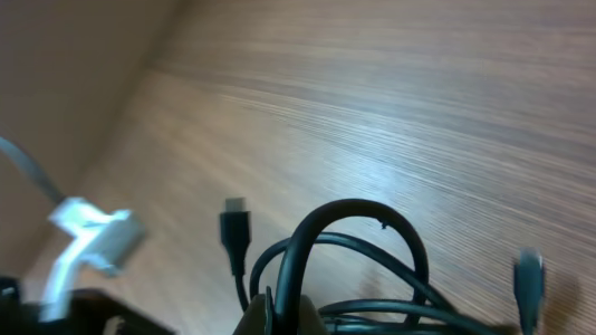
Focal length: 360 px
Depth to the surface at (348, 64), please. -> Approx. 0.384 meters
What distance separates the surface at (443, 41) from the camera? -> Approx. 0.326 meters
Which lies at the greater depth: the surface at (317, 278) or the surface at (588, 85)? -> The surface at (317, 278)
Of the surface at (47, 127) and the surface at (333, 276), which is a longer way from the camera? -> The surface at (47, 127)
What's the camera's distance to the surface at (174, 306)? -> Approx. 0.405 meters
